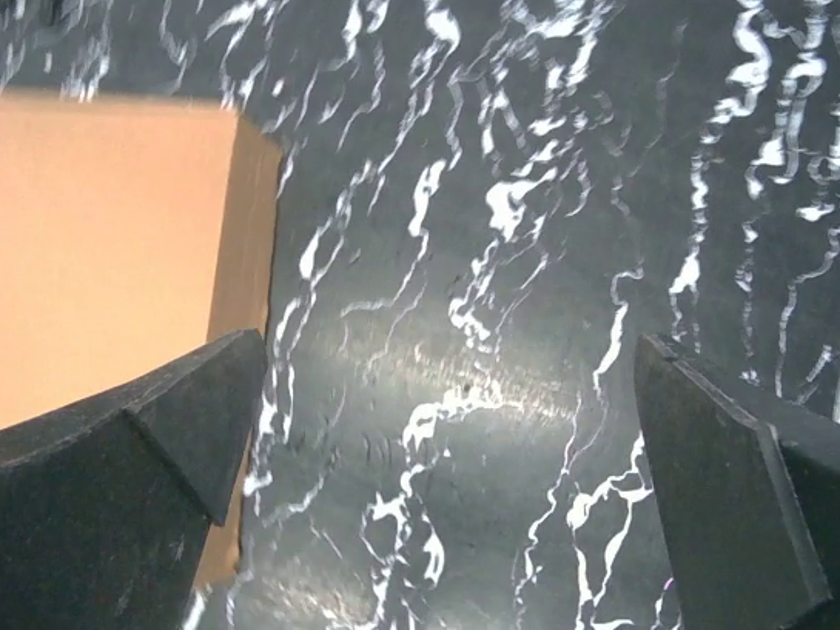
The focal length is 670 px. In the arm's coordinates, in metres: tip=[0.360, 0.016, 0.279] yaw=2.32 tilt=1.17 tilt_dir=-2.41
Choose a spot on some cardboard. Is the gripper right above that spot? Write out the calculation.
Cardboard: pixel (71, 251)
Where the gripper would land: (444, 425)
Offset right in the image ≈ -0.199 m
Offset up in the image ≈ 0.087 m
Image right, in the arm's axes = (cos(yaw), sin(yaw)) = (cos(2.32), sin(2.32)) = (-0.681, 0.732)
Image up, in the arm's axes = (-sin(yaw), cos(yaw)) = (-0.732, -0.681)
Move = offset right * image right + offset up * image up = -0.199 * (-0.681, 0.732) + 0.087 * (-0.732, -0.681) = (0.072, -0.205) m
Target = tip + move = (0.360, 0.016) + (0.072, -0.205) = (0.432, -0.189) m
Distance to move = sqrt(0.072^2 + (-0.205)^2) = 0.217 m
Lined up (within 0.02 m)? 0.217 >= 0.02, so no
